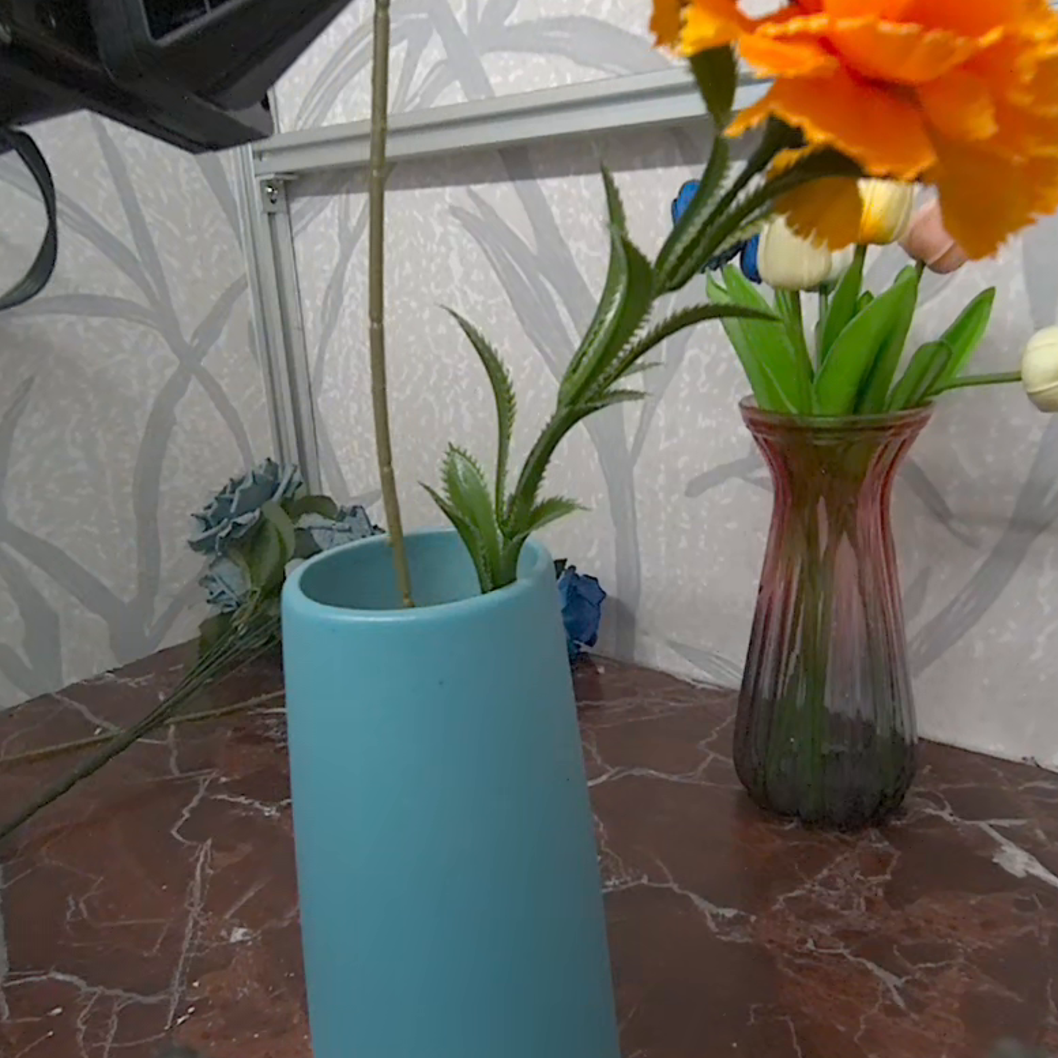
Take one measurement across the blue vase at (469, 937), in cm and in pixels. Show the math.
Real size ~ 8.4 cm
Opposite edges: (304, 953), (606, 925)
Size in the image = sqrt((606 - 304)**2 + (953 - 925)**2) = 303 px
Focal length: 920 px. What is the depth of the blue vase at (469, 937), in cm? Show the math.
Depth = focal length * real size / size in the image = 920 * 8.4 / 303 = 25.5 cm
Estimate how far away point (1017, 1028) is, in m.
0.378
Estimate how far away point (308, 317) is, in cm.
91.8
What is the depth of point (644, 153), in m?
0.667
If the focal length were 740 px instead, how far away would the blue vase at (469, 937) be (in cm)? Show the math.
Depth = focal length * real size / size in the image = 740 * 8.4 / 303 = 20.5 cm
